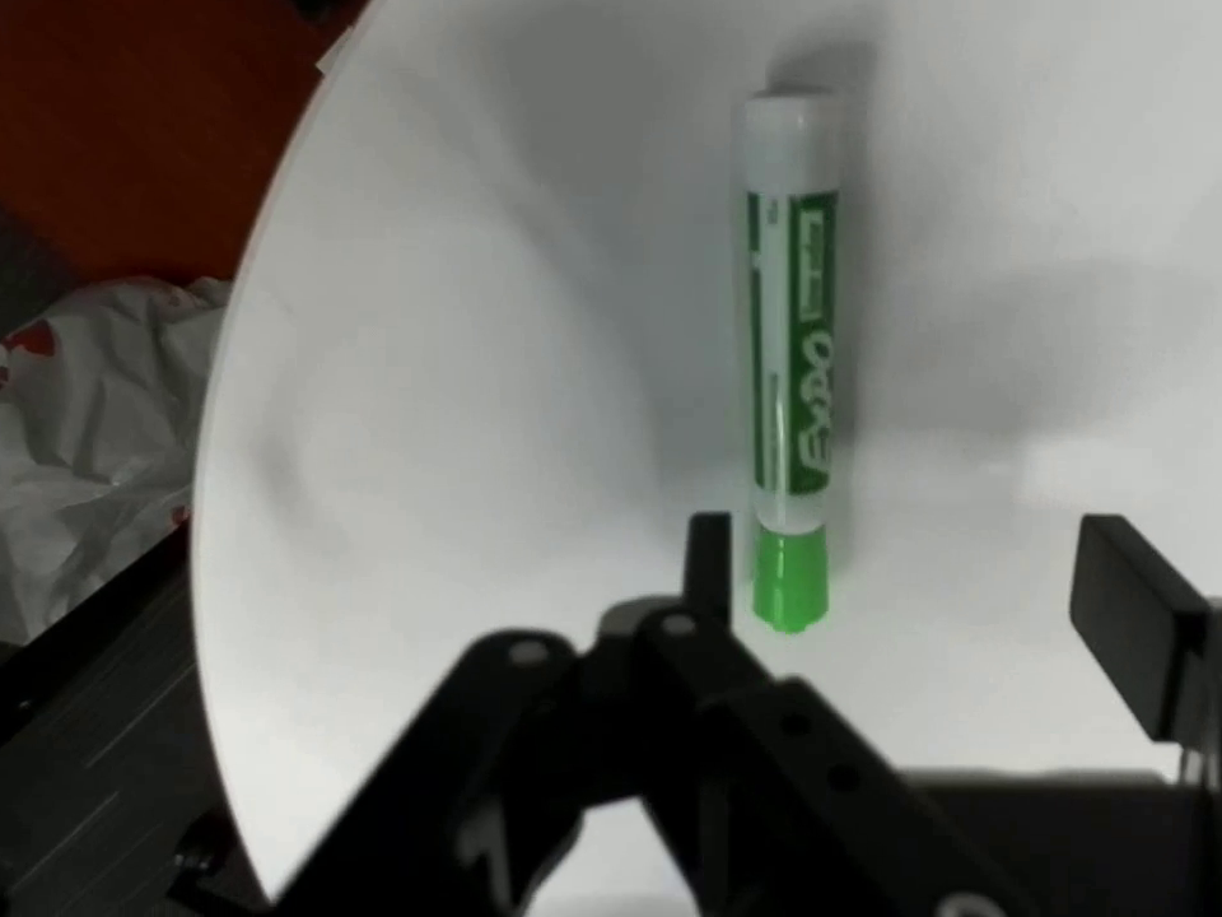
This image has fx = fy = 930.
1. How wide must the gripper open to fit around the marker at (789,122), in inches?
Probably around 0.7 in.
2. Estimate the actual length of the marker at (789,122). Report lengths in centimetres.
That's around 12.2 cm.
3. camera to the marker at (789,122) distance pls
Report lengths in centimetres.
Around 18.0 cm.
